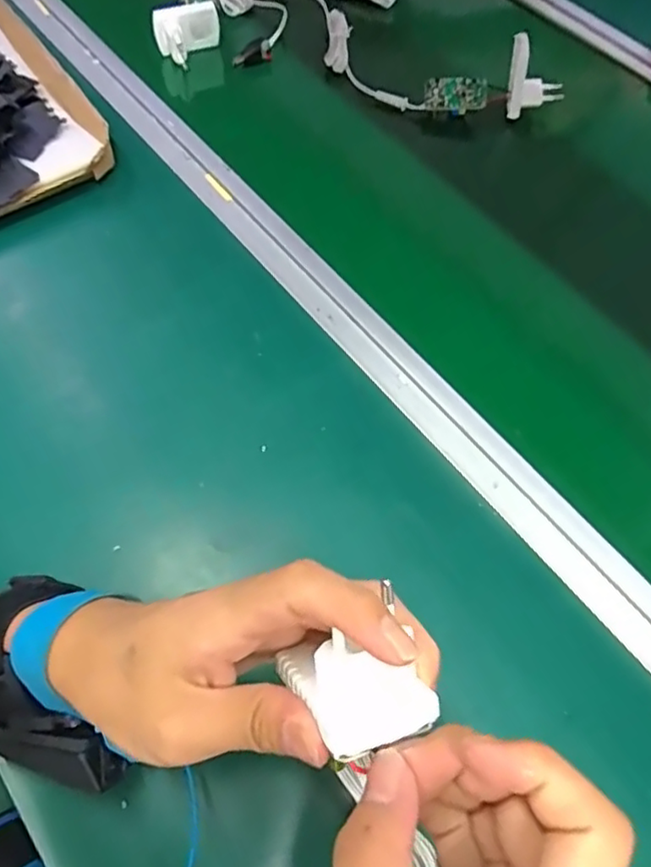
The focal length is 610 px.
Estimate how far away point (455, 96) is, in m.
0.56
